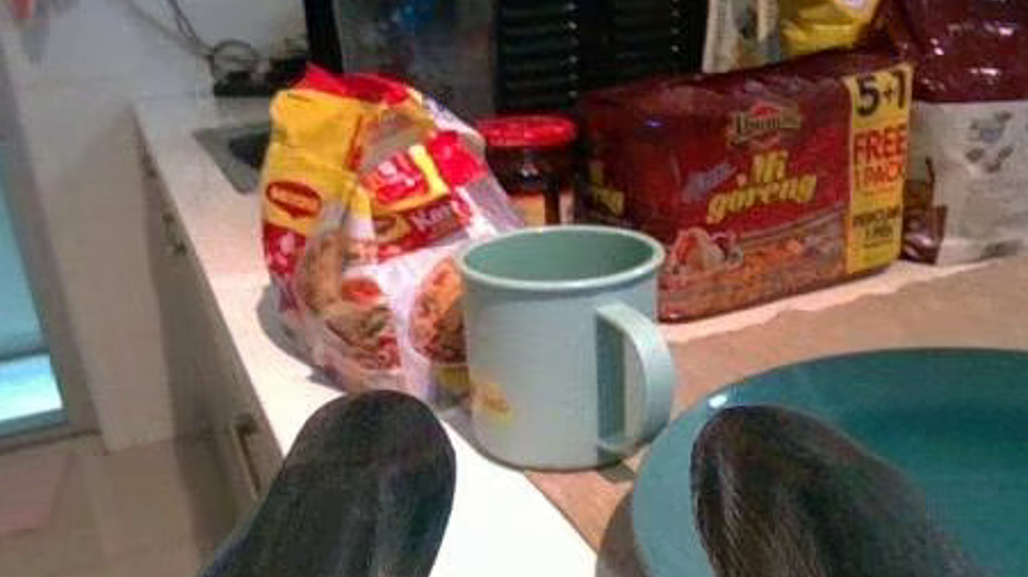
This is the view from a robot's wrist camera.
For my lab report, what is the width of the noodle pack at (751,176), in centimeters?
about 12.1 cm
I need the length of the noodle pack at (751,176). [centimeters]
about 18.1 cm
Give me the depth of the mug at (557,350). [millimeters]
about 339 mm
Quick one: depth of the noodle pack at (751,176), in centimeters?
about 48.4 cm
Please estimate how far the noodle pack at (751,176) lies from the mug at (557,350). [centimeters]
about 20.2 cm
